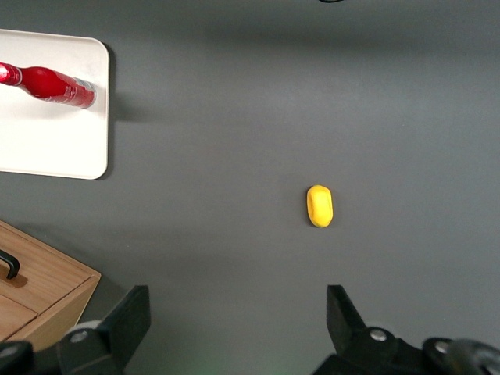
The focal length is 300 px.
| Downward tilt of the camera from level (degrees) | 81 |
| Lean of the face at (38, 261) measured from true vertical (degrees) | 1 |
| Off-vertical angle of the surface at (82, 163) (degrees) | 89 |
